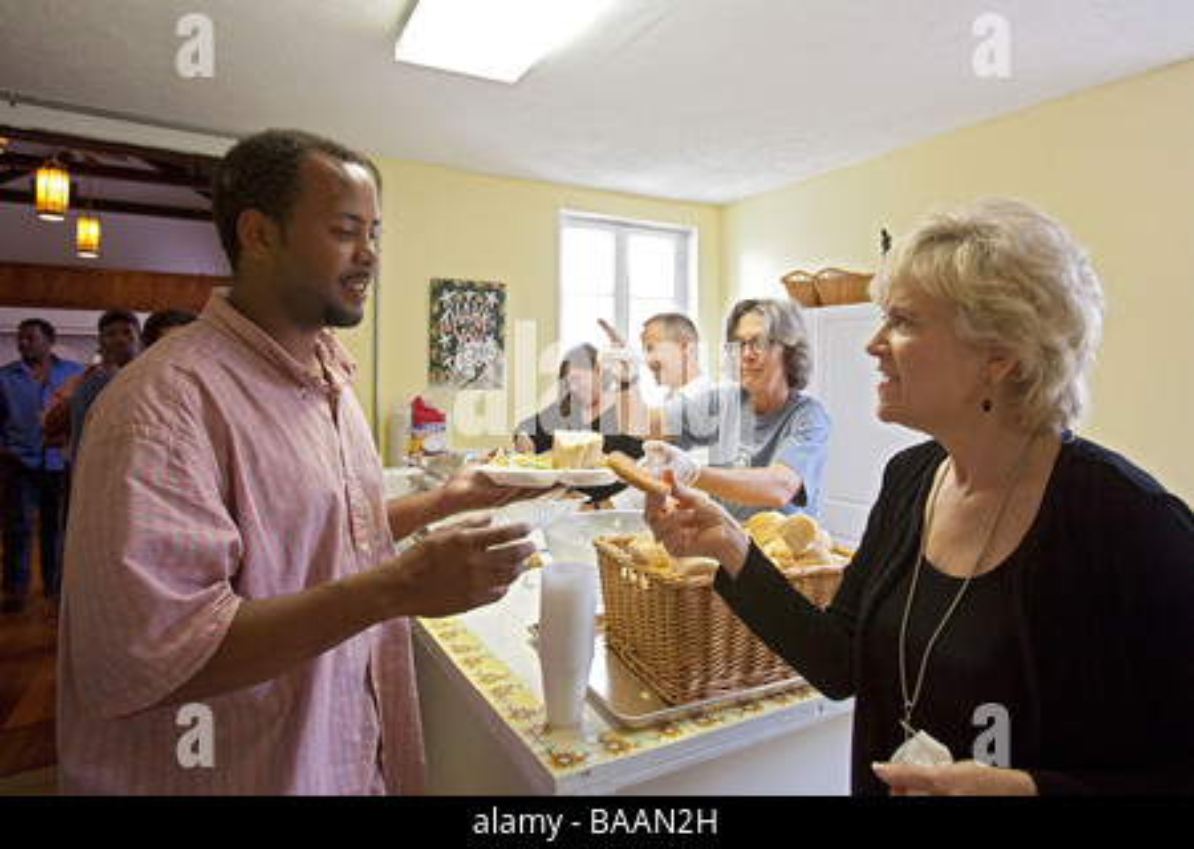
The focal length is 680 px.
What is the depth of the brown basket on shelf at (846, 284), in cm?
395.8
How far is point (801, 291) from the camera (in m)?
4.168
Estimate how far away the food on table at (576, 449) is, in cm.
152.2
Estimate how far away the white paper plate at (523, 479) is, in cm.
126.8
